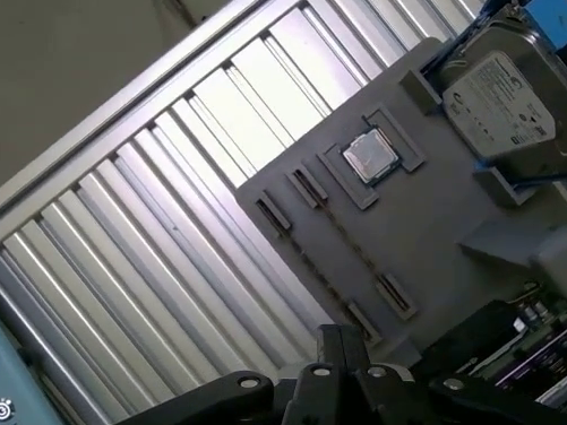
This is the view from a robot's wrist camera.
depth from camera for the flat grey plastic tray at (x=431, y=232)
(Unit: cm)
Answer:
34.9 centimetres.
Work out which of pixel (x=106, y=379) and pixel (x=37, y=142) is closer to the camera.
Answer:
Pixel (x=106, y=379).
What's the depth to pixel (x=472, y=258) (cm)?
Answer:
34.9 centimetres.
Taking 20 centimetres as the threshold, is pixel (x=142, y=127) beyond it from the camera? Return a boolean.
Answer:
True
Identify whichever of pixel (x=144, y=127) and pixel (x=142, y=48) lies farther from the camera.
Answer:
Pixel (x=142, y=48).
